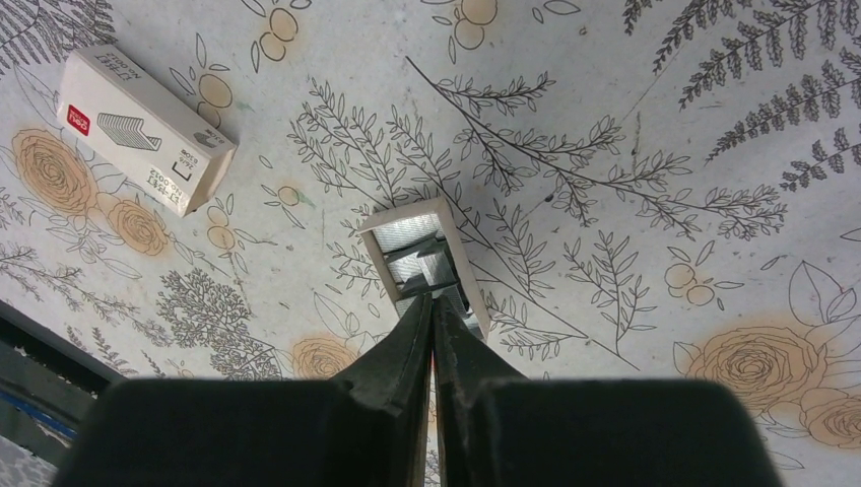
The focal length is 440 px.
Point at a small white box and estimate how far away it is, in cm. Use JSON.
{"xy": [121, 112], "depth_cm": 14.5}
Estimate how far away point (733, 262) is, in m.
0.138
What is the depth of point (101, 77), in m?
0.141
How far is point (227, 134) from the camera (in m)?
0.159
